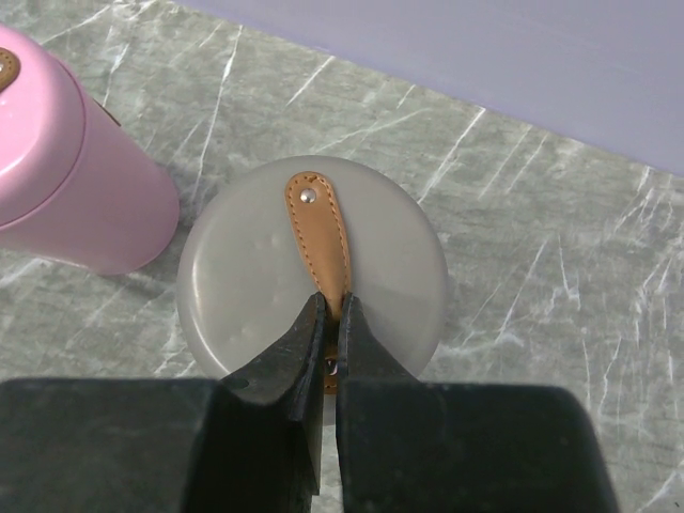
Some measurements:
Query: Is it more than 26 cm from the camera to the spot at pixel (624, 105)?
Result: Yep.
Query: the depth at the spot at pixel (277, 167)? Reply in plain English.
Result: From the lens, the spot at pixel (277, 167) is about 16.8 cm away.
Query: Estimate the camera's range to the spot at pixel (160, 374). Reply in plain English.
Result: The range from the camera to the spot at pixel (160, 374) is 33.0 cm.
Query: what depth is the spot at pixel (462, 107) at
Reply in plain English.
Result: From the viewpoint of this photo, the spot at pixel (462, 107) is 39.0 cm away.
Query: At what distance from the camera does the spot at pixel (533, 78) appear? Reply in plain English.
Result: The spot at pixel (533, 78) lies at roughly 39.5 cm from the camera.
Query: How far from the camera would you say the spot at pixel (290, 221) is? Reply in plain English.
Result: The photo places the spot at pixel (290, 221) at a depth of 16.1 cm.
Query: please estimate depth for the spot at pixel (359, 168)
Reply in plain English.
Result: In camera coordinates, the spot at pixel (359, 168) has a depth of 17.0 cm.
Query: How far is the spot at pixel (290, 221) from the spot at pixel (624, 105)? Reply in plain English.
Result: The direct distance between the spot at pixel (290, 221) and the spot at pixel (624, 105) works out to 39.0 cm.
